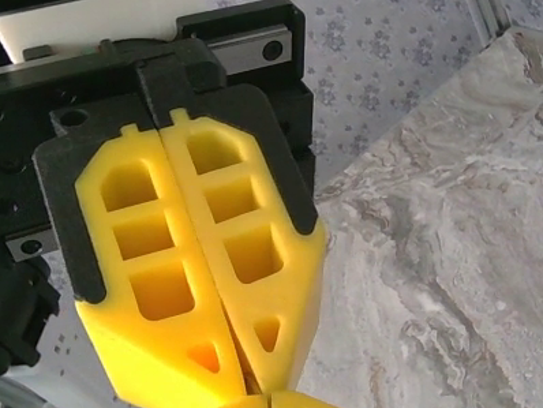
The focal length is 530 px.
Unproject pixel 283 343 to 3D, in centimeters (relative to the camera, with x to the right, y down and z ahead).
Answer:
(0.2, 2.6, 9.7)

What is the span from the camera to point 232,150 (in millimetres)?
116

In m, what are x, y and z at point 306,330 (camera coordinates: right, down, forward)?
(0.007, 0.025, 0.105)

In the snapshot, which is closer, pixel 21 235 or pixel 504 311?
pixel 21 235

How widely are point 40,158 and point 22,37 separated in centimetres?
3.4

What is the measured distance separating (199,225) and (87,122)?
36 millimetres

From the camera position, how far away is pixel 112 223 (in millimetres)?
103

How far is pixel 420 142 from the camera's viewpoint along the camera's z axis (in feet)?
2.647

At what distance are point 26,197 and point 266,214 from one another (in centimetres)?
7.0

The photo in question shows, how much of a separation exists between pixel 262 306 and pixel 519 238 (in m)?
0.589

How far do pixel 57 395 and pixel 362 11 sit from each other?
67.1 cm

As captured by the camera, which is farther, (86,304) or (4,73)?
(4,73)

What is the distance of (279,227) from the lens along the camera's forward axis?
10.7 centimetres

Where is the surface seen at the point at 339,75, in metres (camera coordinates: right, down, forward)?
(0.107, -0.205, 0.859)

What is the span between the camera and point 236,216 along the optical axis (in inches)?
4.42

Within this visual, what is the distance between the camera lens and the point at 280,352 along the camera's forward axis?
0.097 meters

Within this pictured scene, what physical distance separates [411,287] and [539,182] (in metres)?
0.200

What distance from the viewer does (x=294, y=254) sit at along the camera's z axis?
10.5 cm

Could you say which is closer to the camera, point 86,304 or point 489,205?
point 86,304

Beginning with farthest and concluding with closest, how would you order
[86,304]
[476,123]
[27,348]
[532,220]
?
[476,123] > [532,220] > [27,348] > [86,304]

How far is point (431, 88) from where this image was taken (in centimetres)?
93.8

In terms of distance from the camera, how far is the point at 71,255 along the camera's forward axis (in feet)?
0.325

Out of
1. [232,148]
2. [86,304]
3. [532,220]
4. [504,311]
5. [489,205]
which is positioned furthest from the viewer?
[489,205]
